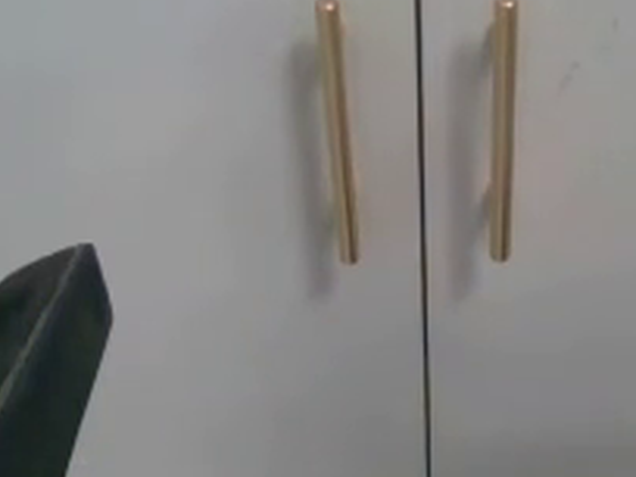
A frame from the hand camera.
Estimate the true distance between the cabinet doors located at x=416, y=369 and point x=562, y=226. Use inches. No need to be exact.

5 inches.

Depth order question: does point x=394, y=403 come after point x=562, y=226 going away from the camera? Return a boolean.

True

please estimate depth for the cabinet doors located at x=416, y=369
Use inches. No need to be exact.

23 inches.

